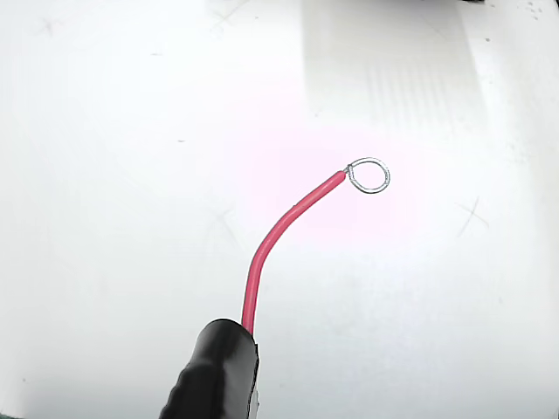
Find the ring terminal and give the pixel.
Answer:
[370, 175]

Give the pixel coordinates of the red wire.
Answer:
(273, 233)

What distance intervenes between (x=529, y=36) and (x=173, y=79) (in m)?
0.199

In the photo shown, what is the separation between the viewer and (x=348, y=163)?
0.875 ft

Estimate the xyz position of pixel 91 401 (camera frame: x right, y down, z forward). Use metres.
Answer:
(-0.082, 0.076, 0.217)

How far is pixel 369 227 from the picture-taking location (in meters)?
0.253

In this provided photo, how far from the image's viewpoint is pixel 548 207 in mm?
259

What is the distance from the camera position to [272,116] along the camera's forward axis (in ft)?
0.908

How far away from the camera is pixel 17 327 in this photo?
229 millimetres

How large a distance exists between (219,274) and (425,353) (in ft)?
0.292

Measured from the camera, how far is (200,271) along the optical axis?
243 millimetres

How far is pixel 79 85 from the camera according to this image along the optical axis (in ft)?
0.935

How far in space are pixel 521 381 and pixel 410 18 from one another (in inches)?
7.78

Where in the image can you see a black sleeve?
[215, 372]

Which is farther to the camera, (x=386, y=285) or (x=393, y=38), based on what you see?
(x=393, y=38)

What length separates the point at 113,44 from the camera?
29.8 cm

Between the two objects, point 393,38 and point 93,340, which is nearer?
point 93,340

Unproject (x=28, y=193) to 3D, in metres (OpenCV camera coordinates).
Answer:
(-0.126, -0.009, 0.257)

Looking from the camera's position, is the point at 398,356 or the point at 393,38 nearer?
the point at 398,356

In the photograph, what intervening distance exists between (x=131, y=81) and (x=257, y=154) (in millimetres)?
79
